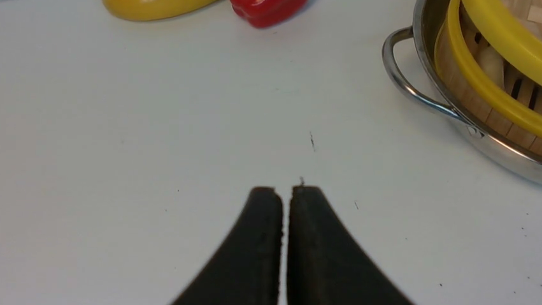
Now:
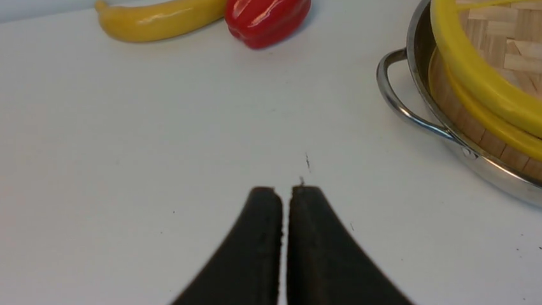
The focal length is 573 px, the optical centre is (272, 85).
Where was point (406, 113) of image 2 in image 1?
[411, 91]
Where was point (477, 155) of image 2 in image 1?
[483, 133]
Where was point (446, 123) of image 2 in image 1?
[452, 102]
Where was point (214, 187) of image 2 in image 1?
[218, 166]
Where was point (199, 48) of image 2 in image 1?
[202, 27]
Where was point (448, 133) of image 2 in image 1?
[453, 112]
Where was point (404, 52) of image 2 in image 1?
[410, 30]
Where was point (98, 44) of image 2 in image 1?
[101, 23]
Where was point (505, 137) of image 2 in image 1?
[511, 116]
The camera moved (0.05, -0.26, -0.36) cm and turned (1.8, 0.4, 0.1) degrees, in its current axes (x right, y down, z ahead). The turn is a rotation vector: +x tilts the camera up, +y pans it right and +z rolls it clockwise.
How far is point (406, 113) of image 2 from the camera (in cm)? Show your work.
Match in image 1: (411, 91)
Lens distortion: small
With the camera's turn undone = (411, 91) rotated by (-1.8, -0.4, -0.1) degrees = (407, 109)
Disparity in y = 109 - 113 = -4 px, too small to triangulate
Depth by eye ≈ 43.7 cm
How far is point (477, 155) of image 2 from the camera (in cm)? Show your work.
Match in image 1: (483, 133)
Lens distortion: small
With the camera's turn undone = (483, 133) rotated by (-1.8, -0.4, -0.1) degrees = (479, 151)
Disparity in y = 151 - 155 = -4 px, too small to triangulate
Depth by eye ≈ 41.7 cm
